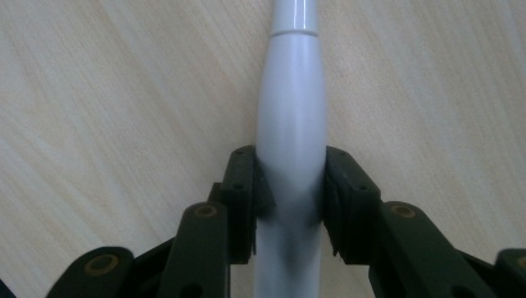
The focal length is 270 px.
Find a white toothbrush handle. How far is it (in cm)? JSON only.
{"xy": [292, 124], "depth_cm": 8.0}
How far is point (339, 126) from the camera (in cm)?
11.2
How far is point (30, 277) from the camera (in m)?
0.13
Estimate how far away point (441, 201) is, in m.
0.12
